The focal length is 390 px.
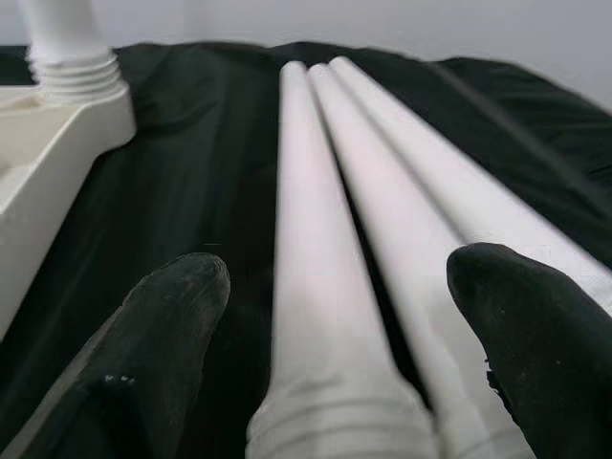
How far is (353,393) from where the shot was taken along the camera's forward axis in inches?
4.19

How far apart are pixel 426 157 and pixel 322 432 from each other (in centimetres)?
16.6

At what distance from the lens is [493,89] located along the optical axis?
424 mm

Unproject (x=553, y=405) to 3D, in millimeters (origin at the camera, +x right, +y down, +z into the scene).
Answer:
(41, 30, 64)

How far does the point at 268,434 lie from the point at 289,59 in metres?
0.405

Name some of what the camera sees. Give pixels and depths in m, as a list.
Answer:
- loose legs (311, 238): 0.168 m

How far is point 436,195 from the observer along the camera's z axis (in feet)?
0.661

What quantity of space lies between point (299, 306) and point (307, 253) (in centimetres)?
2.7

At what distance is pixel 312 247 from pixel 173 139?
191mm

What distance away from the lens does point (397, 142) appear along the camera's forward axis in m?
0.242

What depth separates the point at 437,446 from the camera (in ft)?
0.336

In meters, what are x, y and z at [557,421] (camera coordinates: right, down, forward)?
(0.041, 0.032, 0.063)

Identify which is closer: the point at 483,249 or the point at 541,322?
the point at 541,322

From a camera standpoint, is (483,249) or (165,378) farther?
(483,249)

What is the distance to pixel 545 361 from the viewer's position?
66 millimetres

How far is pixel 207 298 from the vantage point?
8.3cm

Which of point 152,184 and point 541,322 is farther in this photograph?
point 152,184

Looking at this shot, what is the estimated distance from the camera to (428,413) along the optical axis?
108 mm
